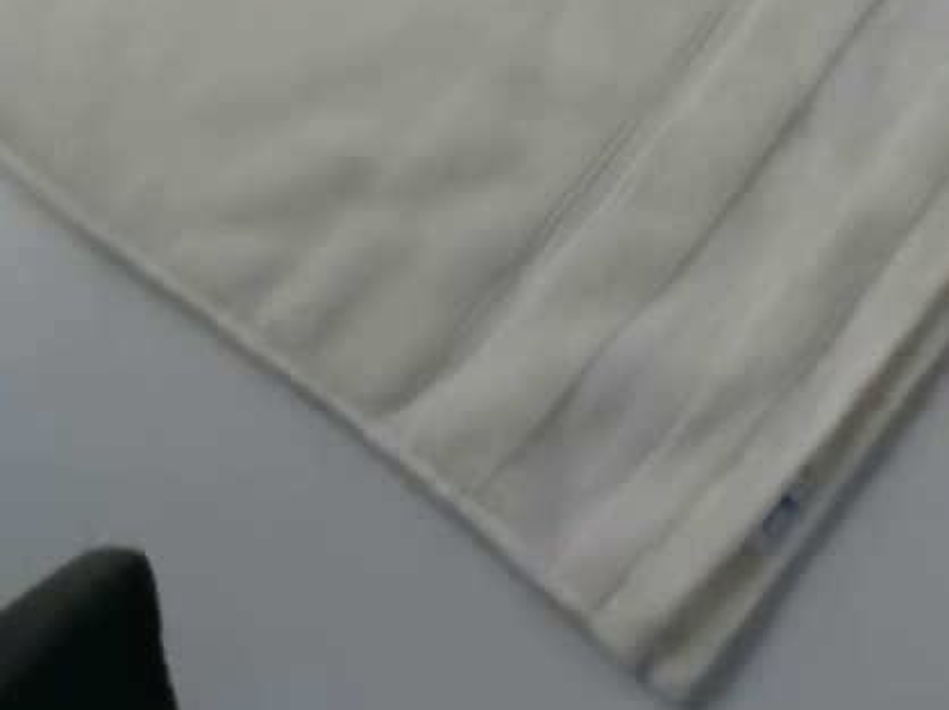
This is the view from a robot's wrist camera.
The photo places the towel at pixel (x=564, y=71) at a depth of 42.9 cm.
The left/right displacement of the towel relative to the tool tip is 3.0 cm to the left.
